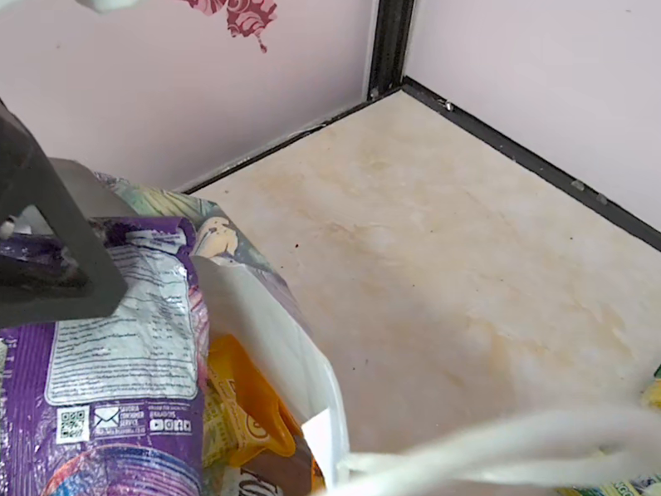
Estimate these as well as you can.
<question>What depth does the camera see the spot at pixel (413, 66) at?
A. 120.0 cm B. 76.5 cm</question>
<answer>B. 76.5 cm</answer>
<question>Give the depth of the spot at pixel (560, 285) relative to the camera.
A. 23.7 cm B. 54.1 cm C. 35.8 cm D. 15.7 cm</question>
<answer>B. 54.1 cm</answer>
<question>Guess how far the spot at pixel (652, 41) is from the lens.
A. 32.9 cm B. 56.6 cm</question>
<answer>B. 56.6 cm</answer>
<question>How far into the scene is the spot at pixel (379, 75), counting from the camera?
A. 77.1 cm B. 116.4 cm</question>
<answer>A. 77.1 cm</answer>
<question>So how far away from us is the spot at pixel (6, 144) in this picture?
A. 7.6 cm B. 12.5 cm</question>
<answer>B. 12.5 cm</answer>
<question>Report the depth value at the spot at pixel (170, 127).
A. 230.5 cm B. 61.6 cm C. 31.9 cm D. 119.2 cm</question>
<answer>B. 61.6 cm</answer>
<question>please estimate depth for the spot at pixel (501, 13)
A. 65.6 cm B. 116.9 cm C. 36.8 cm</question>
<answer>A. 65.6 cm</answer>
